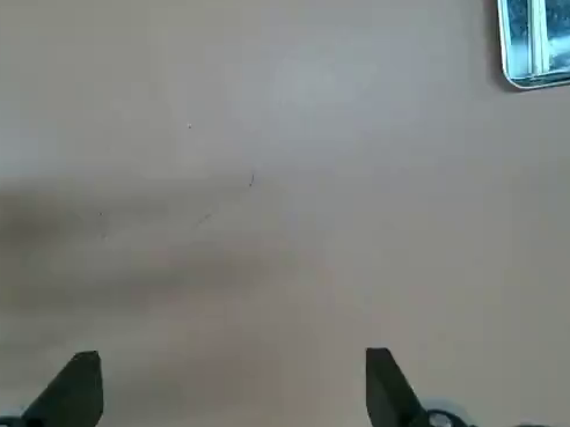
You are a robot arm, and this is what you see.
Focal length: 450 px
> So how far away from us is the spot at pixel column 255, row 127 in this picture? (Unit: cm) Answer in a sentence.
The range from the camera to the spot at pixel column 255, row 127 is 53.4 cm.
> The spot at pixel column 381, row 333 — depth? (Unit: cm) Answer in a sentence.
The distance from the camera to the spot at pixel column 381, row 333 is 58.6 cm.
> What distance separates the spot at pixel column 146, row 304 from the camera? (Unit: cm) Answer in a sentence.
The distance from the camera to the spot at pixel column 146, row 304 is 56.8 cm.
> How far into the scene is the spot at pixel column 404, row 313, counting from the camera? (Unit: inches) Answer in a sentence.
From the lens, the spot at pixel column 404, row 313 is about 22.9 in away.
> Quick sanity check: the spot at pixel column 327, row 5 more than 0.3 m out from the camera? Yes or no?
Yes
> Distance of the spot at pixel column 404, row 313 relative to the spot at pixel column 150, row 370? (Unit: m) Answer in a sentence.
The real-world distance between the spot at pixel column 150, row 370 and the spot at pixel column 404, row 313 is approximately 0.338 m.
